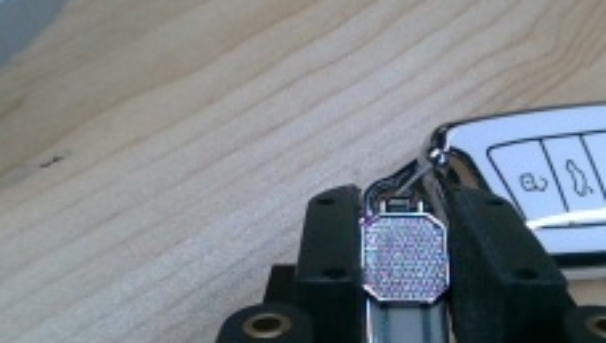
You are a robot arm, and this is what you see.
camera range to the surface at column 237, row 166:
14.4 cm
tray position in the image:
no tray in view
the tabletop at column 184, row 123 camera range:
15.1 cm
